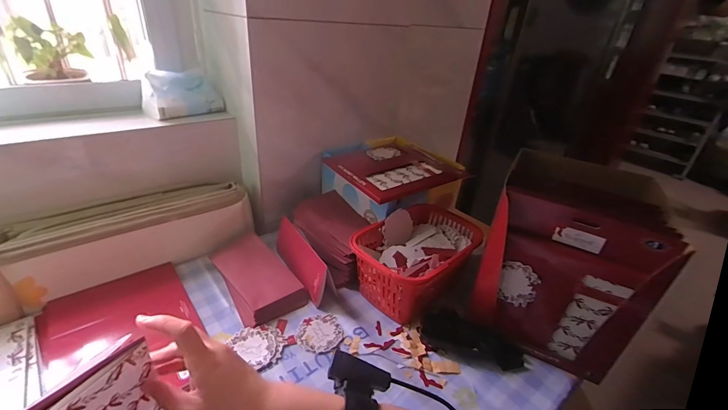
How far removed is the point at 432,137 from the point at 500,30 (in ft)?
1.98

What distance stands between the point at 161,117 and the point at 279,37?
26.8 cm

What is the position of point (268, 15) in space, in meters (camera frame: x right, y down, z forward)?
(-0.161, -0.319, 0.584)

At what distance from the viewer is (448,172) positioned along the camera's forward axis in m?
0.66

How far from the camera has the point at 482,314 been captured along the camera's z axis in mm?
539

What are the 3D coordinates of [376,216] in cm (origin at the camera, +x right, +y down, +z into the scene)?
(2.5, 2.2, 66.8)

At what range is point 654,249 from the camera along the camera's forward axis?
39.5 cm

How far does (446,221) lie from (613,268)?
0.932 feet

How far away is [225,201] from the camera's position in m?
0.65

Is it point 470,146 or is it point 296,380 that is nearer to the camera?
point 296,380

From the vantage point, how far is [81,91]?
0.74 meters

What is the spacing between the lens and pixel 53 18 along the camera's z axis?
0.78 metres

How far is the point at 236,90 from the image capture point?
668 millimetres

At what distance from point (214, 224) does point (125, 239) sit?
14.6 centimetres

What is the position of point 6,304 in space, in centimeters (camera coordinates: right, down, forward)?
(-52.6, 14.6, 50.9)

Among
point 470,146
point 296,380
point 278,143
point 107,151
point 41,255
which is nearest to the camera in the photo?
point 296,380

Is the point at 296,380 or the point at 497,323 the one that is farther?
the point at 497,323

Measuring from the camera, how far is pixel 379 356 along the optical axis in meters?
0.50

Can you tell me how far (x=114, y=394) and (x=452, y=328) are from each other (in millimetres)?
427

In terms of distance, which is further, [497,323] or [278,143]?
[278,143]

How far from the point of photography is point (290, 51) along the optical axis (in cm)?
64.4

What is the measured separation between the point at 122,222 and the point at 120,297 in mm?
121

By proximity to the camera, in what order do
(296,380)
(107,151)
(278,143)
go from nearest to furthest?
(296,380), (278,143), (107,151)
